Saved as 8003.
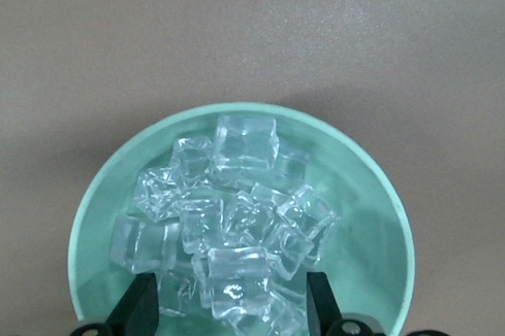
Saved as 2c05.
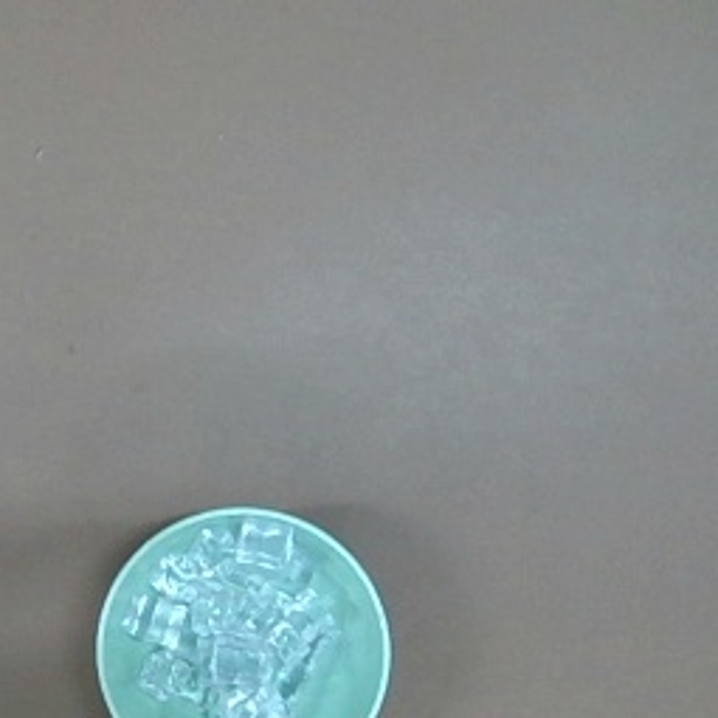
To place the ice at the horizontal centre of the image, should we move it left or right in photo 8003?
right
